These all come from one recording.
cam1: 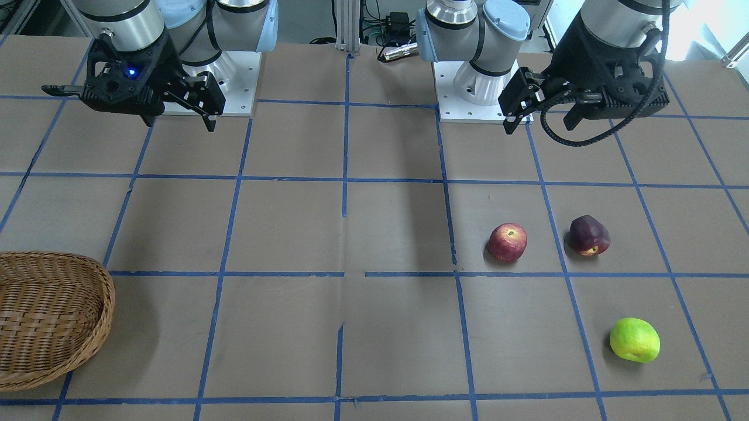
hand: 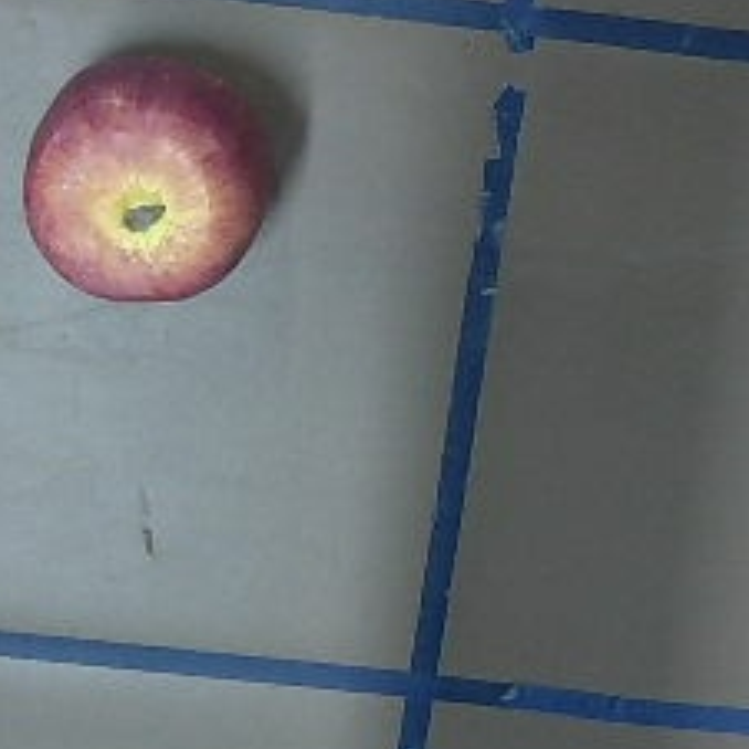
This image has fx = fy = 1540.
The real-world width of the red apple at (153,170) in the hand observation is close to 0.070 metres.
